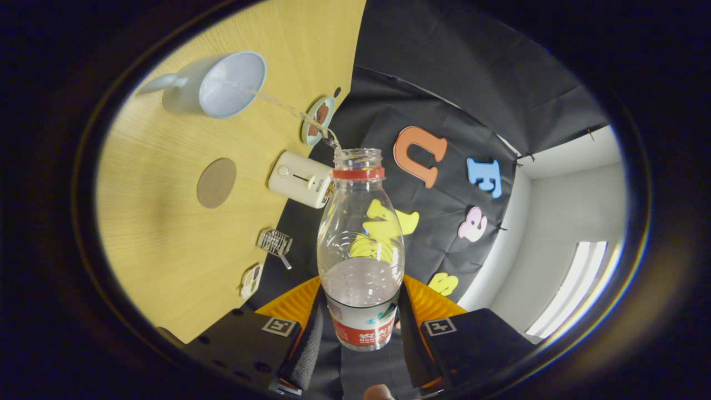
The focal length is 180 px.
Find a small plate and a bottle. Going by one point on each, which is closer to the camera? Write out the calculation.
Small plate: at (326, 100), depth: about 50.9 cm
Bottle: at (359, 248), depth: about 9.9 cm
Depths: 9.9 < 50.9
Closer: bottle
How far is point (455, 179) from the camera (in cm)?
97.9
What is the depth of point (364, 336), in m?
0.110
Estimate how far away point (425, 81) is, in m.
0.758
